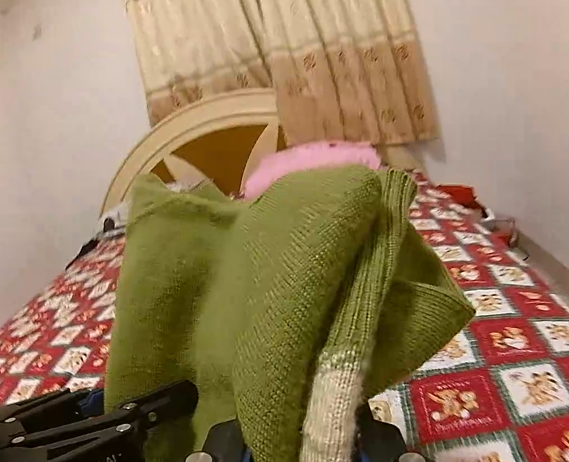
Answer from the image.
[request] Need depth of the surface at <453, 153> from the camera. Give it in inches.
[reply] 66.2 in
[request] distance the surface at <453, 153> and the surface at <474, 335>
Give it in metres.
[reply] 1.575 m
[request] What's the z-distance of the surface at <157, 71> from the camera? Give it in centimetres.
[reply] 167.9 cm
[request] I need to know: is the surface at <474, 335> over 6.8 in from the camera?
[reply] yes
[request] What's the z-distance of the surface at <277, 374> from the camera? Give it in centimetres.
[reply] 8.1 cm
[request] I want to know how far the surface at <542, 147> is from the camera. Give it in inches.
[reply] 51.2 in
